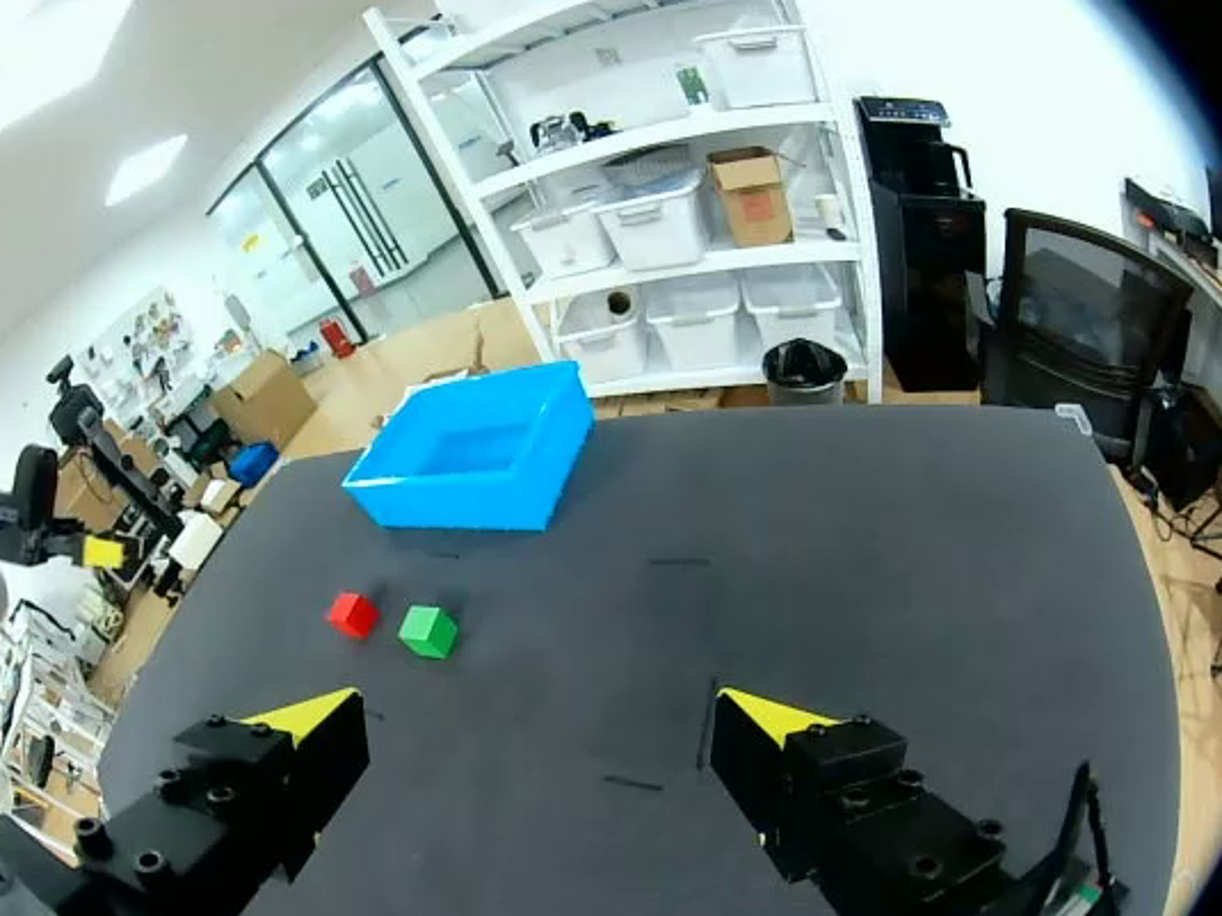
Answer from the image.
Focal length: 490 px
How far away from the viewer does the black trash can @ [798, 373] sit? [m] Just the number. 1.268
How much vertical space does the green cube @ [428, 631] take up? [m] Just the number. 0.027
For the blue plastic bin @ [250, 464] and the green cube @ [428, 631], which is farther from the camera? blue plastic bin
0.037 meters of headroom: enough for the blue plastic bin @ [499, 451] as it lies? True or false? false
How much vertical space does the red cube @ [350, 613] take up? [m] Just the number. 0.026
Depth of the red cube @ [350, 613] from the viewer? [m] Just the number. 0.401
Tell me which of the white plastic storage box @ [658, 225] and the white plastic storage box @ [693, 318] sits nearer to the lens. white plastic storage box @ [658, 225]
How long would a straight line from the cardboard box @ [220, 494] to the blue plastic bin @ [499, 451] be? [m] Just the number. 3.118
